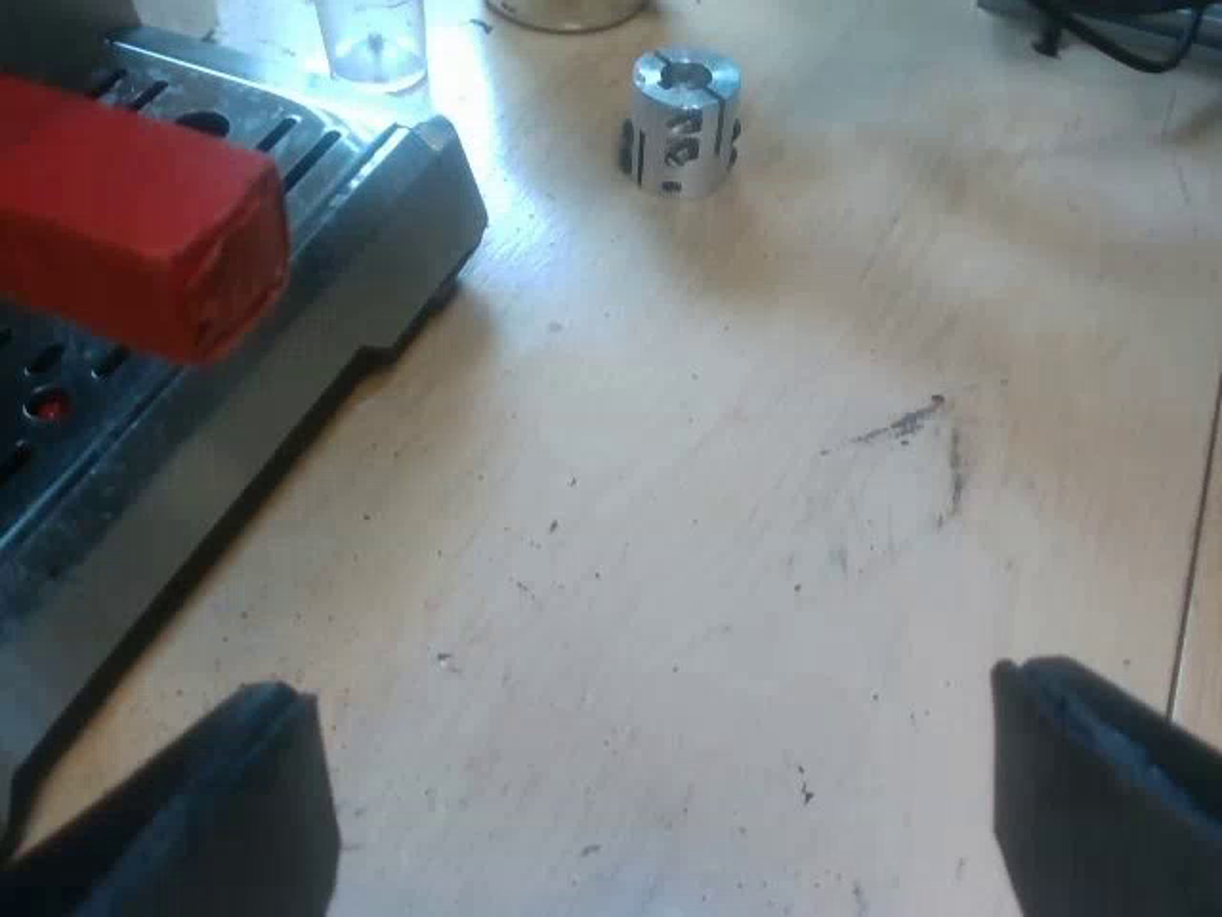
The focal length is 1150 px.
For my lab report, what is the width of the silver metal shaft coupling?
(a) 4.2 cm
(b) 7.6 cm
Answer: a
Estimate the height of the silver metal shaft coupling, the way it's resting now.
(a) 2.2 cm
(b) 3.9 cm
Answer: b
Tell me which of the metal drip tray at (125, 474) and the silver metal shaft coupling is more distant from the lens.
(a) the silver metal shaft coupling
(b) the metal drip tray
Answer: a
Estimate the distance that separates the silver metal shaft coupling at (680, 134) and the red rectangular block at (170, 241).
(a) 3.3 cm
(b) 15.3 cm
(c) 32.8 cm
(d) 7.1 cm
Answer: c
